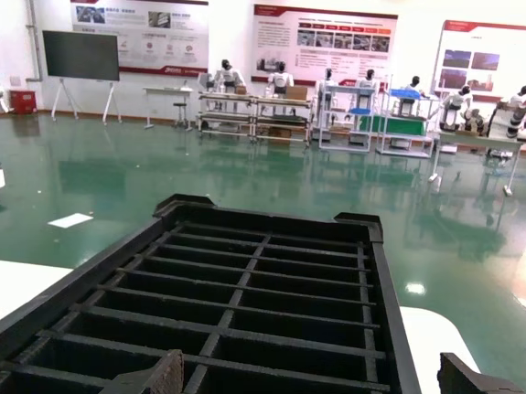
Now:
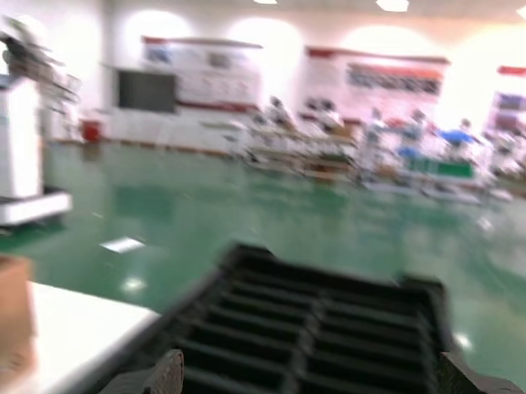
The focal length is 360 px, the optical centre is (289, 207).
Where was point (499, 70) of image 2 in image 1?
[446, 25]
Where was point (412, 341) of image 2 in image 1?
[350, 272]
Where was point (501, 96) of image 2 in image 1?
[448, 52]
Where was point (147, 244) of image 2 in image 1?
[99, 219]
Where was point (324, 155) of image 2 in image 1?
[278, 118]
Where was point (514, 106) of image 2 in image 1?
[460, 62]
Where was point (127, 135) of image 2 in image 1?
[65, 106]
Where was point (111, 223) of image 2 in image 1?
[55, 199]
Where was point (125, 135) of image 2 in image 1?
[63, 106]
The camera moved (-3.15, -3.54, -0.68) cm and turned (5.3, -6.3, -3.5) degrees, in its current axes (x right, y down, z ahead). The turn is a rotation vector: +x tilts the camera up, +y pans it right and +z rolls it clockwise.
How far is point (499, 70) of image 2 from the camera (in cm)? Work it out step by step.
Match in image 1: (446, 25)
Lens distortion: small
Without the rotation = (446, 25) rotated by (-5.3, 6.3, 3.5) degrees = (498, 67)
Shift in y = 67 - 70 = -3 px, too small to triangulate
Depth: about 586.6 cm
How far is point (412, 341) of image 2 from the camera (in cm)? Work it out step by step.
Match in image 1: (350, 272)
Lens distortion: small
Without the rotation = (350, 272) rotated by (-5.3, 6.3, 3.5) degrees = (388, 314)
Shift in y = 314 - 341 = -27 px
Pixels from centre = 314 - 207 = 107 px
Depth = (focal length * move down - pixels from centre * move ahead) / shift = (360 * (-3.54) - 107 * (-0.68)) / (-27) = (-1274.4 - (-72.76)) / (-27) = -1201.64 / (-27) = 44.5 cm
